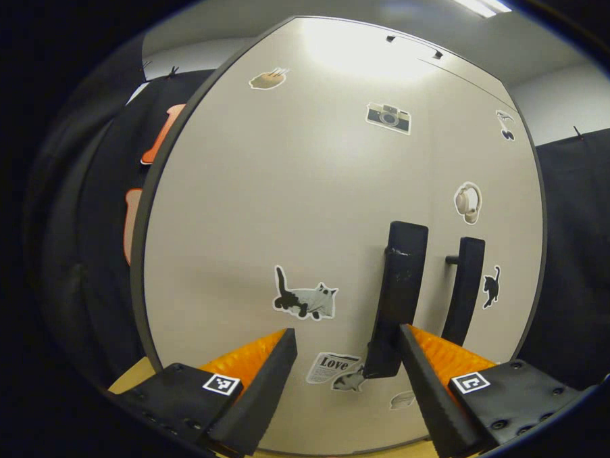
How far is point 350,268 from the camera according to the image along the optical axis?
0.174 m

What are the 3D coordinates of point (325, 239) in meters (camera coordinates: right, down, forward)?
(0.016, 0.010, 0.176)

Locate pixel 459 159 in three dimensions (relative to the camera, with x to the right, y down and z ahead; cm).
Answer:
(17.4, -9.4, 19.2)

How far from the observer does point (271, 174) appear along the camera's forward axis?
18.2 cm

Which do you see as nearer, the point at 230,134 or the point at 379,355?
the point at 379,355

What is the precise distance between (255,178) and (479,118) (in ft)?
1.091

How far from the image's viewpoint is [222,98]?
192mm

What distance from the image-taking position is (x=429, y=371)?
70mm

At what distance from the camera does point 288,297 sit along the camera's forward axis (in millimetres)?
169

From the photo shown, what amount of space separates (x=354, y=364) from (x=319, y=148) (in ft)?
0.759

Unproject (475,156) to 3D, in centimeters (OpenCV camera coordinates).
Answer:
(20.9, -10.8, 19.5)

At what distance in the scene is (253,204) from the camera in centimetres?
17.8

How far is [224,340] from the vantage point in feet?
0.531

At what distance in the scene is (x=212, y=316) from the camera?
165 mm

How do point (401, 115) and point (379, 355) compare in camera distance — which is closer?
point (379, 355)

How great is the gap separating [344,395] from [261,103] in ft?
1.163

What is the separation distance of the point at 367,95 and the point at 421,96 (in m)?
0.082

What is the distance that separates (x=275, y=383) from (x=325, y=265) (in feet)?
0.363

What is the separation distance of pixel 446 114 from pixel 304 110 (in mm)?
187

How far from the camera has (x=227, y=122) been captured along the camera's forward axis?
0.617ft

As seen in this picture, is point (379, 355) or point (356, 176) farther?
point (356, 176)
